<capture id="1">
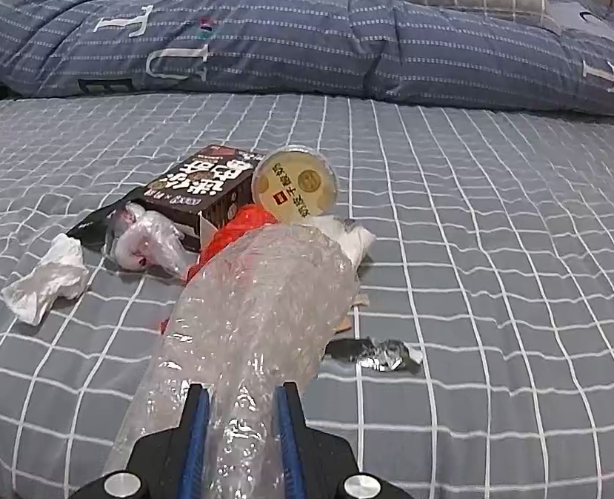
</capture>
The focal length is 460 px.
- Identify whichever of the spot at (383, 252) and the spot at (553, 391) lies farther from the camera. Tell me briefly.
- The spot at (383, 252) is further.
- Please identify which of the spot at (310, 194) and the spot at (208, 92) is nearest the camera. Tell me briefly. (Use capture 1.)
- The spot at (310, 194), by the look of it.
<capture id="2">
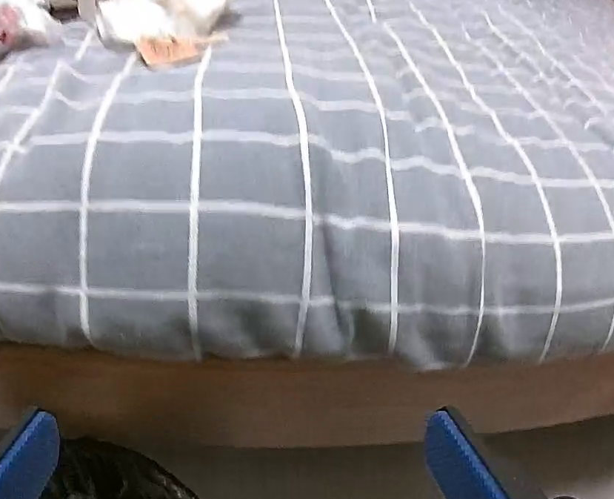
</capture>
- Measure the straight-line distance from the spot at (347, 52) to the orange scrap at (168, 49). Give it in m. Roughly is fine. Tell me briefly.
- I'd say 0.12 meters.
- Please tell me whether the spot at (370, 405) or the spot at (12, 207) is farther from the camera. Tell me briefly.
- It would be the spot at (370, 405).
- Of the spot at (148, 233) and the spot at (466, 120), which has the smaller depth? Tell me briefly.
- Going with the spot at (148, 233).
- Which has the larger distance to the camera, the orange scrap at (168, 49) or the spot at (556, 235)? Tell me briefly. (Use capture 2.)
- I'd go with the orange scrap at (168, 49).
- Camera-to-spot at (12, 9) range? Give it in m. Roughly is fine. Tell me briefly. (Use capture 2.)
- I'd say 0.26 meters.
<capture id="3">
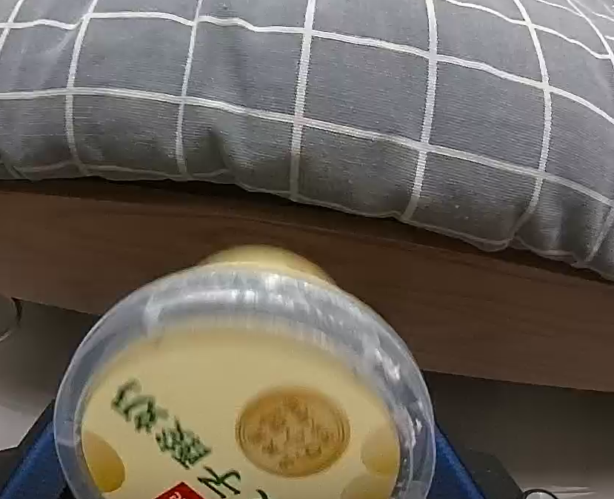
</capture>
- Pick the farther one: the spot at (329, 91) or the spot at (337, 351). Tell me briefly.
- I think the spot at (329, 91).
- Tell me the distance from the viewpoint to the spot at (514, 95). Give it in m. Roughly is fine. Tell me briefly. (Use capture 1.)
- Approximately 0.90 meters.
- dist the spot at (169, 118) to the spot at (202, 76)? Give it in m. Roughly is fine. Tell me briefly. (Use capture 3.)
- 0.02 meters or so.
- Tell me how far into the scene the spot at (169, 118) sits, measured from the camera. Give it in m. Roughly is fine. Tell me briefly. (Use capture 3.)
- Maybe 0.17 meters.
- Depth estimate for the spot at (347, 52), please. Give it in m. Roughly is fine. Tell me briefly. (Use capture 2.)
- About 0.30 meters.
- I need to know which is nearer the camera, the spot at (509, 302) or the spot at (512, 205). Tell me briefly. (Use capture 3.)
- I'd say the spot at (512, 205).
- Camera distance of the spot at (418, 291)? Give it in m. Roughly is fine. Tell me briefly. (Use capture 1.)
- It's about 0.40 meters away.
